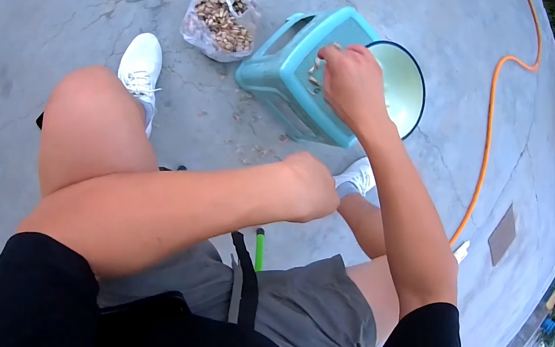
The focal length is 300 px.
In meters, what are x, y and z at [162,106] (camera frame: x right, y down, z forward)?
(-0.297, -0.176, 0.716)

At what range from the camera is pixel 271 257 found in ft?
3.23

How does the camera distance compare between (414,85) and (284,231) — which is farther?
(284,231)

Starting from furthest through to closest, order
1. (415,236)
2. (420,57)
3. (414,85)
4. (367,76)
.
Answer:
(420,57)
(414,85)
(367,76)
(415,236)

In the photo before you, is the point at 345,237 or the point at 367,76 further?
the point at 345,237

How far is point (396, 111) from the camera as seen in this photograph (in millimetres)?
543

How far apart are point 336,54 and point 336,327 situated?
0.42 m

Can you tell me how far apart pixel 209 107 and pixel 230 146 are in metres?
0.12

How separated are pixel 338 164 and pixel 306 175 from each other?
26.81 inches

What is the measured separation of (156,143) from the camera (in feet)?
2.40

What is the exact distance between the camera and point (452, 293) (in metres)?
0.30

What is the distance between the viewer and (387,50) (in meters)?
0.52

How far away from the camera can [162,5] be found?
641mm

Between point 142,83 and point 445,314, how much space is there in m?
0.72

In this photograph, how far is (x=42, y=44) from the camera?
1.876 feet

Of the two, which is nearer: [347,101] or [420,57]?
[347,101]

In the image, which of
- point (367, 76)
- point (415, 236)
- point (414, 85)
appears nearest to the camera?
point (415, 236)

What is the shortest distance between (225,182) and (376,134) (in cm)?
20.4

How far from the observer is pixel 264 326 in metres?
0.42

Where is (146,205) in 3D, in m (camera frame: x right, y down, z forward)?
(-0.099, 0.024, 0.209)

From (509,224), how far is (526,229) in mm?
483

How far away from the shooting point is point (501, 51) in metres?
1.17

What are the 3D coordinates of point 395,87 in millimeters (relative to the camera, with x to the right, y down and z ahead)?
(236, -170, 537)
